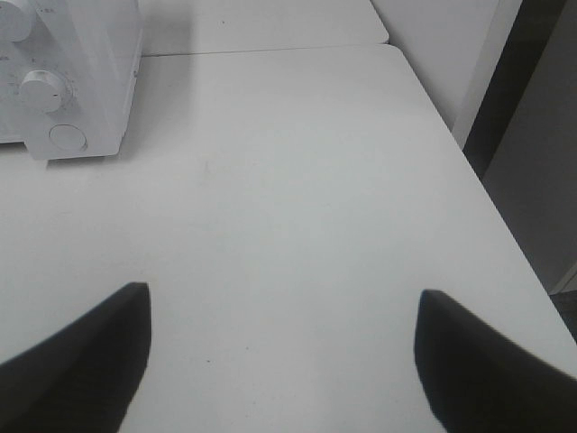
> By how much should the gripper move forward to bring its tips level with the round button @ [67, 137] in centimetres? No need to be exact.
about 38 cm
> How far to the left or right of where the gripper is pointing is the round button @ [67, 137] in centimetres? No need to be exact.
23 cm to the left
